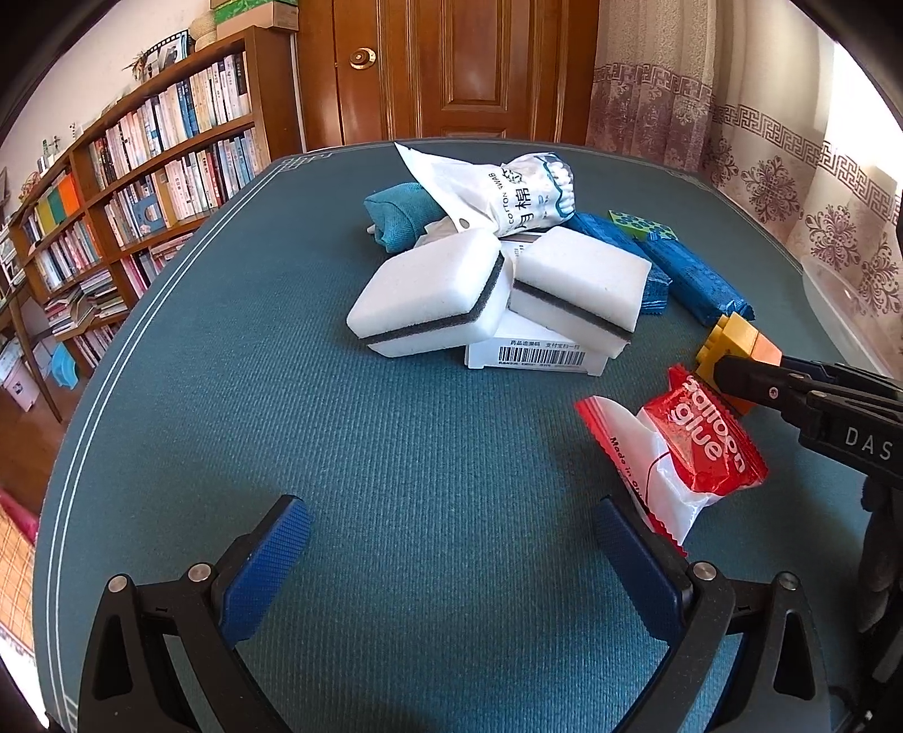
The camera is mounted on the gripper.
A curtain drawn across the picture starting from the right side would cover which first, the white sponge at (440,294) or the red balloon glue packet at (682,454)? -> the red balloon glue packet
Trimming the picture from its left side, which would disappear sooner: the white sponge or the red balloon glue packet at (682,454)? -> the white sponge
After turning the picture upside down, would the white sponge end up nearer the top edge than the red balloon glue packet at (682,454)? -> no
